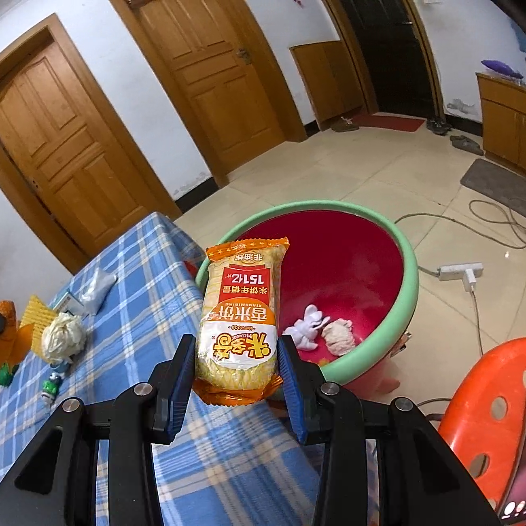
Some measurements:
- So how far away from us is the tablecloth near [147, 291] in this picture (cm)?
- 30.1cm.
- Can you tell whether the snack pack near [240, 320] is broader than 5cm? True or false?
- False
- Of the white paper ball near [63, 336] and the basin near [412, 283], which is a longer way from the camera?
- Looks like the white paper ball.
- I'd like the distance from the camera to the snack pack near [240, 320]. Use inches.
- It's roughly 4.6in from the lens.
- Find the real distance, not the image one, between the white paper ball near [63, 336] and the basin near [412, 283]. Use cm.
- About 36.5cm apart.
